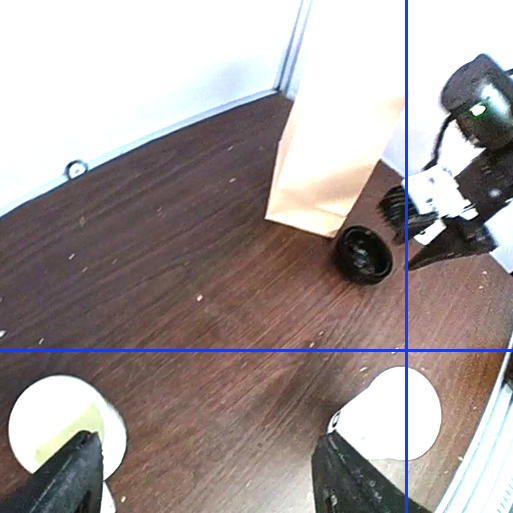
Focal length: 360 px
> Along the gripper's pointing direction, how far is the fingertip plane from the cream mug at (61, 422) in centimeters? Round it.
17
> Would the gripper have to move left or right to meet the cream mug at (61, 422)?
left
